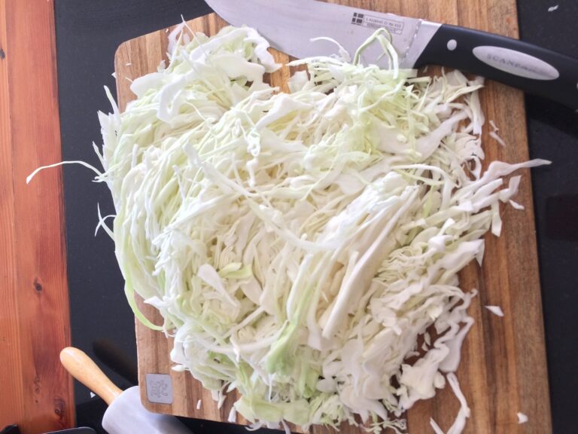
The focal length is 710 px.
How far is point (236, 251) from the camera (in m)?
0.404
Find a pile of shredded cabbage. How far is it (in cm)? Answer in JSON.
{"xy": [303, 226], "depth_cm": 39.4}
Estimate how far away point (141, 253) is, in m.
0.435
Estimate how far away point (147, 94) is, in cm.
46.1
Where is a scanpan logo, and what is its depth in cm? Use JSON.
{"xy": [515, 62], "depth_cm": 38.0}
